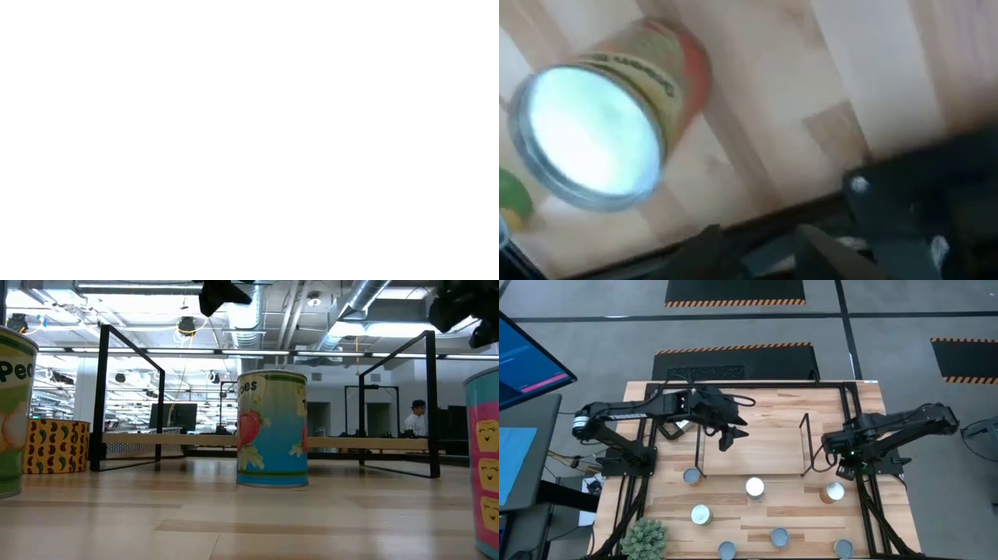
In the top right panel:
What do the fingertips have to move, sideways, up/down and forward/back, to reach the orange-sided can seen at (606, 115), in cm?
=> 5.6 centimetres left; 2.5 centimetres up; 5.2 centimetres forward
